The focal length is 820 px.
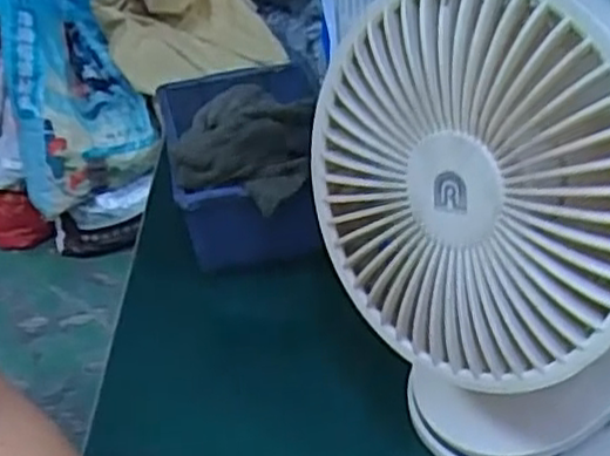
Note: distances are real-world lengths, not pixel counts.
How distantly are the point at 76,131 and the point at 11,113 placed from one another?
195 millimetres

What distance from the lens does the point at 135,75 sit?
7.664ft

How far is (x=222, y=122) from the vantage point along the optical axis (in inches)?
17.92

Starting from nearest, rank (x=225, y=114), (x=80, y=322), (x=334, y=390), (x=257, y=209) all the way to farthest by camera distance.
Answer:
1. (x=334, y=390)
2. (x=257, y=209)
3. (x=225, y=114)
4. (x=80, y=322)

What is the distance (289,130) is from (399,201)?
0.186m

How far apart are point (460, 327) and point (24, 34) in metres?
1.962

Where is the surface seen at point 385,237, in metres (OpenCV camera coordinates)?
(0.027, 0.003, 0.278)

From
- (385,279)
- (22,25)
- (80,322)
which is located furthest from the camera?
(22,25)

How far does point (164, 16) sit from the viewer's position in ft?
6.975

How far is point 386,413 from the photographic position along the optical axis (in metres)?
0.339

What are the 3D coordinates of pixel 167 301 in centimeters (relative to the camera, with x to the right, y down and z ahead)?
(-7.0, 3.8, 42.6)

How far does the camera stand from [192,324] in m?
0.415

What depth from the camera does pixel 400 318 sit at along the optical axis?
0.286 metres

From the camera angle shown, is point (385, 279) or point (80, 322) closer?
point (385, 279)

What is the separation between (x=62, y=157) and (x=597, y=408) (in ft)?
5.442

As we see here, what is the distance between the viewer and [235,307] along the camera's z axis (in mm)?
418

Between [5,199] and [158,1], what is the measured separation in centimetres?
60.5

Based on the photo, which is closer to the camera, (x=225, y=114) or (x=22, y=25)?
(x=225, y=114)

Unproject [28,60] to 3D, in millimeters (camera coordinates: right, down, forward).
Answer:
(-608, -370, 1883)

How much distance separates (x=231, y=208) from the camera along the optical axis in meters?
0.408

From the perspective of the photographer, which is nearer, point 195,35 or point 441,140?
point 441,140

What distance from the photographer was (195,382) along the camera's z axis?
1.251 feet

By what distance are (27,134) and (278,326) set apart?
163.7 centimetres
